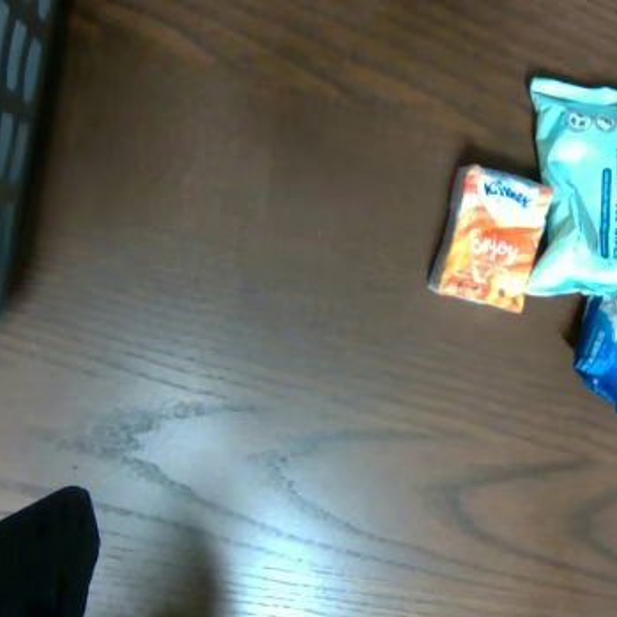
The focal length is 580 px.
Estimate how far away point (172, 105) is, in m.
0.306
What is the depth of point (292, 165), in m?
0.320
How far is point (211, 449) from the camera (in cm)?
33.3
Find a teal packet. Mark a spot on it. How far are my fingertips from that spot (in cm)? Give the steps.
Where the fingertips would meet: at (359, 522), depth ~ 9.5 cm
Teal packet: at (601, 124), depth ~ 31.0 cm
Ahead = object depth - fingertip depth = 31.0 - 9.5 = 21.5 cm
Right of the fingertips ~ 12.9 cm
Down from the fingertips ~ -14.0 cm
Total distance = sqrt(ahead**2 + right**2 + down**2) = sqrt(21.5**2 + 12.9**2 + (-14.0)**2) = 28.7 cm
